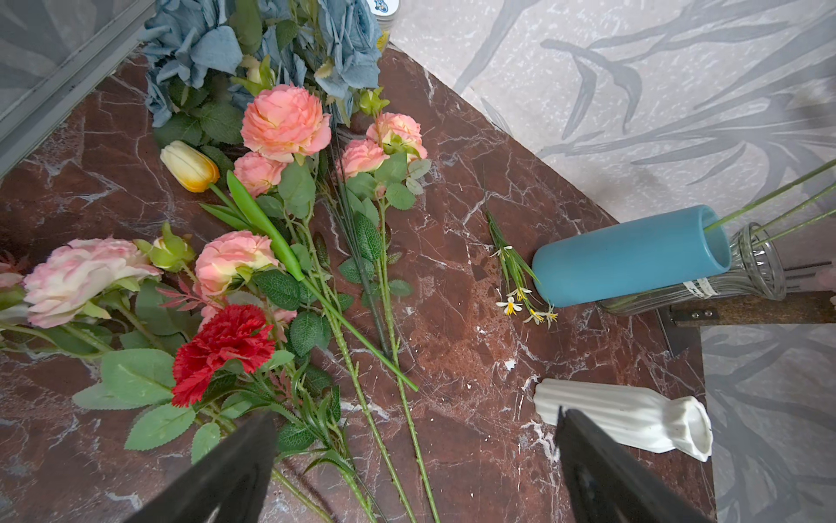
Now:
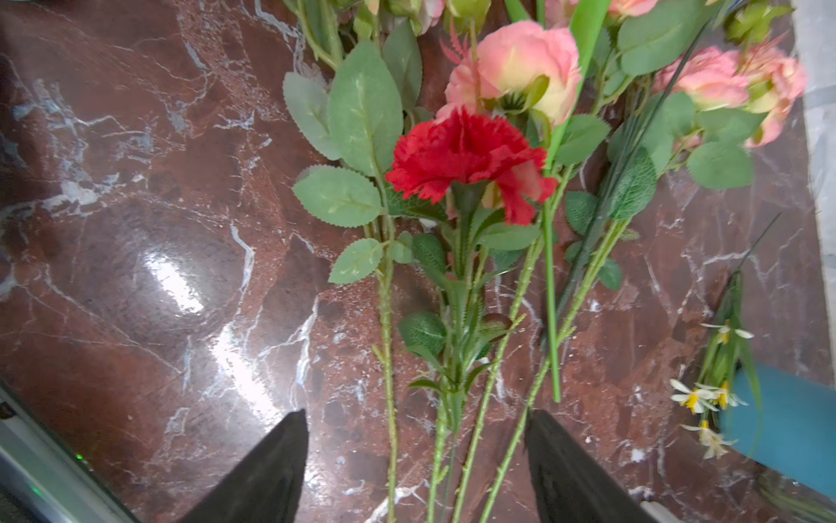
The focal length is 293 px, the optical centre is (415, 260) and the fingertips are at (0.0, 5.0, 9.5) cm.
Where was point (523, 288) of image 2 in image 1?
[344, 349]
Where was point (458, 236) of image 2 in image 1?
[257, 379]
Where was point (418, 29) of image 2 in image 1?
[156, 279]
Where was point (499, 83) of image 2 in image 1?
[220, 282]
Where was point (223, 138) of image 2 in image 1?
[61, 450]
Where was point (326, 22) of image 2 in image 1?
[83, 338]
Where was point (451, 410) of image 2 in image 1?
[341, 463]
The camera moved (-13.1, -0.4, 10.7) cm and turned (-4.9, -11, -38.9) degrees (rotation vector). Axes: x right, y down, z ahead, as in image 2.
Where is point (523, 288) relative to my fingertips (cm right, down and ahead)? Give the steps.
In image 1: (344, 349)
Lens distortion: small
With the camera's turn undone = (344, 349) rotated by (4.9, 11, 38.9) degrees = (369, 278)
Parallax in x = 369 − 523 = -154 px
Pixels from centre = 369 − 415 = -46 px
Depth = (focal length × move right − pixels from centre × move ahead) ÷ parallax = (293 × (-13.1) − (-46) × 10.7) ÷ (-154) = (-3838.3 − (-492.2)) ÷ (-154) = -3346.1 ÷ (-154) = 21.7 cm
Right of the camera = (x − centre x) × depth ÷ focal length = (523 − 415) × 21.7 ÷ 293 = 8.0 cm
Down from the camera = (y − centre y) × depth ÷ focal length = (288 − 260) × 21.7 ÷ 293 = 2.1 cm
From the fingertips = (right, down, depth) − fingertips = (8.0, 2.1, 21.7) − (0.0, 5.0, 9.5) = (8.0, -2.9, 12.2) cm
Between the fingers? no
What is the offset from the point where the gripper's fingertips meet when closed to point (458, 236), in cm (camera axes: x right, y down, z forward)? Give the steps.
In image 1: (257, 379)
Lens distortion: small
With the camera's turn undone = (257, 379) rotated by (4.9, 11, 38.9) degrees = (295, 249)
Parallax in x = 295 − 458 = -163 px
Pixels from centre = 295 − 415 = -120 px
Depth = (focal length × move right − pixels from centre × move ahead) ÷ parallax = (293 × (-13.1) − (-120) × 10.7) ÷ (-163) = (-3838.3 − (-1284)) ÷ (-163) = -2554.3 ÷ (-163) = 15.7 cm
Right of the camera = (x − centre x) × depth ÷ focal length = (458 − 415) × 15.7 ÷ 293 = 2.3 cm
Down from the camera = (y − centre y) × depth ÷ focal length = (236 − 260) × 15.7 ÷ 293 = -1.3 cm
From the fingertips = (right, down, depth) − fingertips = (2.3, -1.3, 15.7) − (0.0, 5.0, 9.5) = (2.3, -6.3, 6.2) cm
Between the fingers? no
